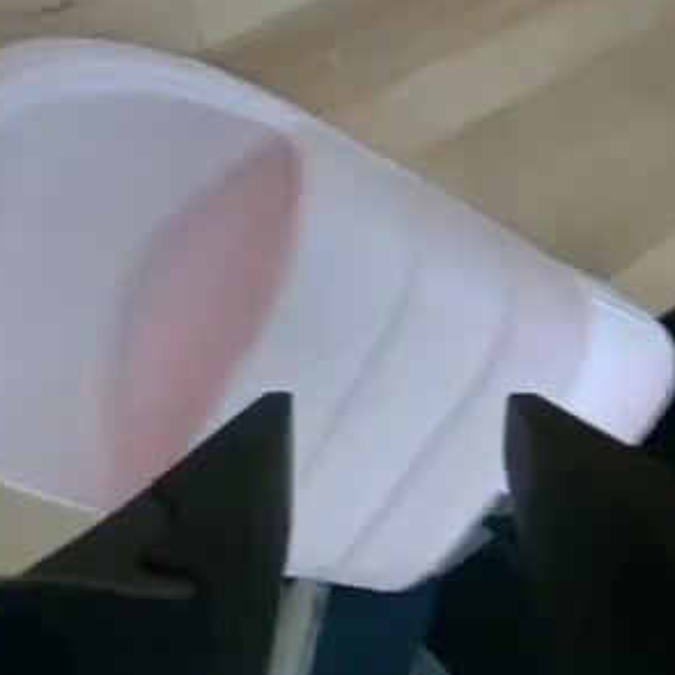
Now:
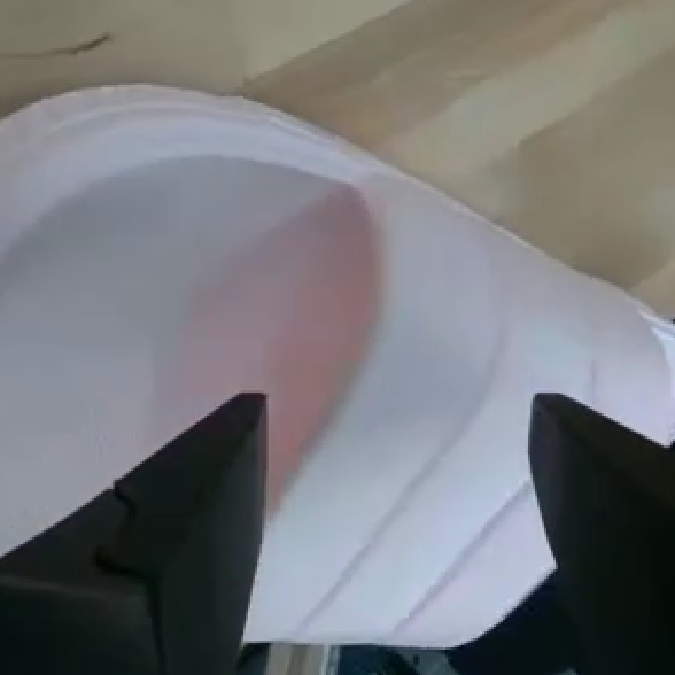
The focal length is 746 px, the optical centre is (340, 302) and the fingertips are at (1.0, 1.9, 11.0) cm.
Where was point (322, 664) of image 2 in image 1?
[307, 605]
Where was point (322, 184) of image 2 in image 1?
[252, 130]
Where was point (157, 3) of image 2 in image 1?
out of view
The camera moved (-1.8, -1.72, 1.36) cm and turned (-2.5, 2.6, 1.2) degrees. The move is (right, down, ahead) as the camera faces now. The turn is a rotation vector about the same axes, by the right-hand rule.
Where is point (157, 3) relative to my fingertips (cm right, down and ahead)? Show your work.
Same point in image 1: out of view, so can't triangulate
Estimated depth ≈ 11.1 cm
Right of the camera = (x - centre x) × depth / focal length = (157 - 340) × 11.1 / 746 = -2.7 cm
Down from the camera = (y - centre y) × depth / focal length = (3 - 302) × 11.1 / 746 = -4.4 cm
From the fingertips = (right, down, depth) - fingertips = (-2.7, -4.4, 11.1) - (1.0, 1.9, 11.0) = (-3.7, -6.3, 0.1) cm
Between the fingers? no
